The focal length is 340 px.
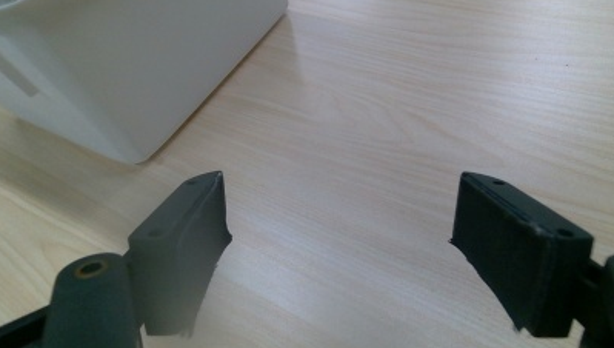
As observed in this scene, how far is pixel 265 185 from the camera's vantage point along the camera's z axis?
21.0 centimetres

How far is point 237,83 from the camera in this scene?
0.881 feet

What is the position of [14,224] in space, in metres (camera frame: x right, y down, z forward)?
(-0.185, 0.032, 0.212)

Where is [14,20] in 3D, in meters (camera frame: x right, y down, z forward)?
(-0.119, -0.062, 0.136)

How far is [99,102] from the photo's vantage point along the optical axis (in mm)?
178

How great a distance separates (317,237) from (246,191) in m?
0.054

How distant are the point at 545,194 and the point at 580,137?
5.4 cm

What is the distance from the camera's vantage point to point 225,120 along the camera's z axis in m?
0.246

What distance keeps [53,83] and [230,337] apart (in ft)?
0.494

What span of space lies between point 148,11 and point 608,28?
0.338m

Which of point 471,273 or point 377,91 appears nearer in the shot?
point 471,273

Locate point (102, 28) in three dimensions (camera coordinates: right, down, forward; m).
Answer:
(-0.102, -0.073, 0.166)

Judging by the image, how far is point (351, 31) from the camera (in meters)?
0.294

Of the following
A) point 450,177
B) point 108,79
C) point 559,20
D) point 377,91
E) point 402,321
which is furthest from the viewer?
point 559,20

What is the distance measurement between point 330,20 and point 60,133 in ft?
0.779

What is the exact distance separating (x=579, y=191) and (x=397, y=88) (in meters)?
0.129

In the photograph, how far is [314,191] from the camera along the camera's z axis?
20.4 centimetres

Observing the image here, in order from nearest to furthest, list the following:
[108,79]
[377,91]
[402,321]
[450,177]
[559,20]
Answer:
1. [402,321]
2. [108,79]
3. [450,177]
4. [377,91]
5. [559,20]

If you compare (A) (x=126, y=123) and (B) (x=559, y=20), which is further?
(B) (x=559, y=20)

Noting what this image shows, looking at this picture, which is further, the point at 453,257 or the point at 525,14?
the point at 525,14

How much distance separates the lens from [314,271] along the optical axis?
176 millimetres

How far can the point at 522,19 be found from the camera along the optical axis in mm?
281

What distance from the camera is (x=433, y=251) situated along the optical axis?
0.575 feet
